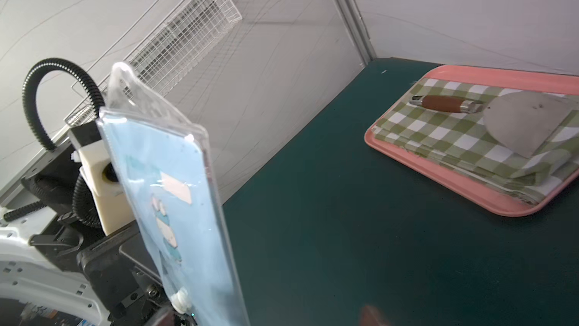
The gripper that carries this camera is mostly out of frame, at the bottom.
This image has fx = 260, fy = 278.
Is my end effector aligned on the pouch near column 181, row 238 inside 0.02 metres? No
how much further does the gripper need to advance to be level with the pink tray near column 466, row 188 26.6 centimetres
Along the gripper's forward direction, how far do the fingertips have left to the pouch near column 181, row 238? 2.5 centimetres
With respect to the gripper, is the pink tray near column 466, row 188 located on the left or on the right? Right
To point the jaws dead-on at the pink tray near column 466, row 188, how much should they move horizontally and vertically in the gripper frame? Right 29.3 centimetres, then down 9.4 centimetres
